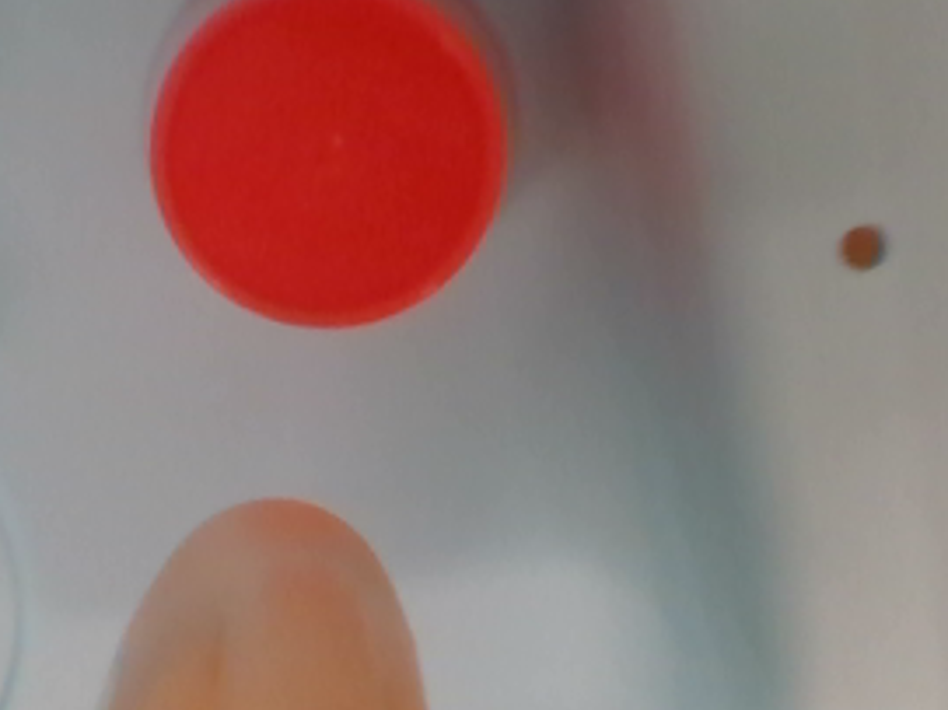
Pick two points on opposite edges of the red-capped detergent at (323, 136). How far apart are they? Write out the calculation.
True span ≈ 3.0 cm
Endpoints: (148, 136), (505, 136)
Span in pixels = 505 - 148 = 357 px
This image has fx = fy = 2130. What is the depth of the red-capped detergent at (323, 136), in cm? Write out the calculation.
Depth = focal length · true span / span in pixels = 2130 · 3.0 / 357 = 17.9 cm
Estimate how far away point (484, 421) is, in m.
0.24
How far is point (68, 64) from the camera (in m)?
0.24
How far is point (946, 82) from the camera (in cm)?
17.4
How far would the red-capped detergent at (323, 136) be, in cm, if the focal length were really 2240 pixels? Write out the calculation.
Depth = focal length · true span / span in pixels = 2240 · 3.0 / 357 = 18.8 cm
